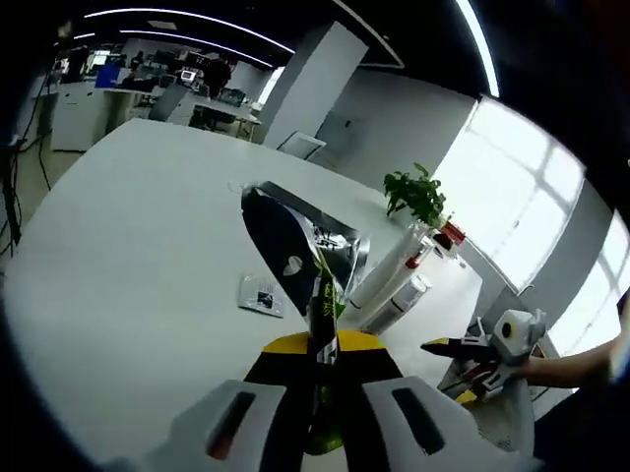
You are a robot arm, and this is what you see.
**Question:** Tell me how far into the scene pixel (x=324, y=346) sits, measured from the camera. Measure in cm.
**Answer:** 7.9 centimeters

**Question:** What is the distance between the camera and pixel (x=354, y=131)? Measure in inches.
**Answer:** 122.2 inches

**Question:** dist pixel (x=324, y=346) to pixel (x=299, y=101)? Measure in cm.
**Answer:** 298.9 centimeters

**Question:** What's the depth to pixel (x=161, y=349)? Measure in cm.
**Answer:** 13.9 centimeters

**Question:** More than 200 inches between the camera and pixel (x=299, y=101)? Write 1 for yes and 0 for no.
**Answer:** 0

